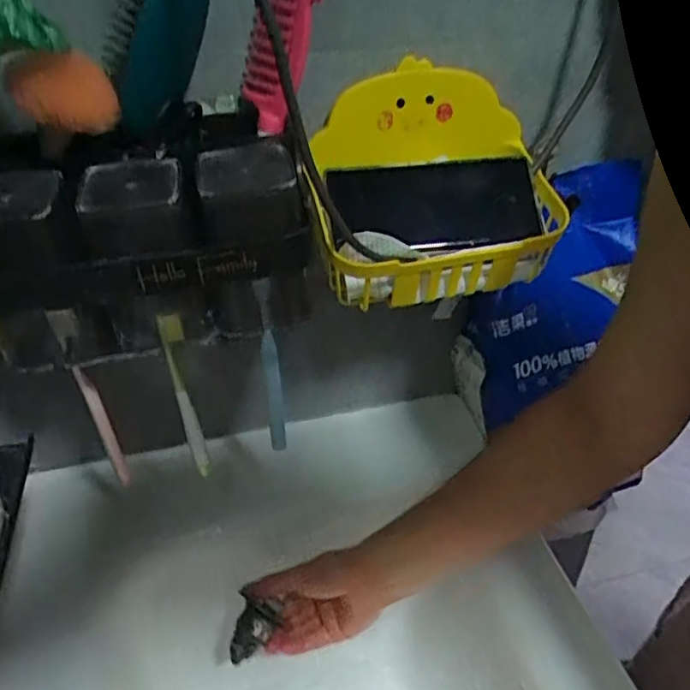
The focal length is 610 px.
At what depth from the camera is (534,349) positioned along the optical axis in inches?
23.24

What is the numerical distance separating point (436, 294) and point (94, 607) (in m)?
0.393

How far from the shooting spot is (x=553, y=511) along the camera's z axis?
454mm

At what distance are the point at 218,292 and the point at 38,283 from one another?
0.108 m

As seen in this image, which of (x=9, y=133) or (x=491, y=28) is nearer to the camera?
(x=9, y=133)

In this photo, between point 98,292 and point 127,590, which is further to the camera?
point 127,590

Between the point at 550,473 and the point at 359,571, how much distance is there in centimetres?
17.0

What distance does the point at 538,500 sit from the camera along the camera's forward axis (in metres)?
0.454

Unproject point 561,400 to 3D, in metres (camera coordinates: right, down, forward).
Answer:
(0.158, 0.040, 0.444)

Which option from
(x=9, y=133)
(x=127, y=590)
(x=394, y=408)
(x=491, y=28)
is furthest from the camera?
(x=394, y=408)

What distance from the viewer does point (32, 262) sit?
0.358m

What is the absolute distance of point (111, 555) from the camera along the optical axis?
0.554 meters

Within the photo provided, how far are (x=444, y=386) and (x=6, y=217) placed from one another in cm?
47.7

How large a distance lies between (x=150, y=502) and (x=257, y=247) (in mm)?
321

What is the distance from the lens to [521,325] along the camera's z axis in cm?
58.3

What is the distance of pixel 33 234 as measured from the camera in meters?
0.350

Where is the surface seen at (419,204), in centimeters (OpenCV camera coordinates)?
(5.9, -11.3, 48.9)

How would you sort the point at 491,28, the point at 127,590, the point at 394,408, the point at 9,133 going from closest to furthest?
the point at 9,133, the point at 491,28, the point at 127,590, the point at 394,408

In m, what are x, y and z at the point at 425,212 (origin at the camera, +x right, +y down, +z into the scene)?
(0.065, -0.107, 0.491)

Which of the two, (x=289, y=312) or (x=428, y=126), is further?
(x=428, y=126)

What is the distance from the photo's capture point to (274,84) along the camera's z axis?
44.1 cm

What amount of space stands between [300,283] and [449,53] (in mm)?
228

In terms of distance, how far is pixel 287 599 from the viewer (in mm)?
504
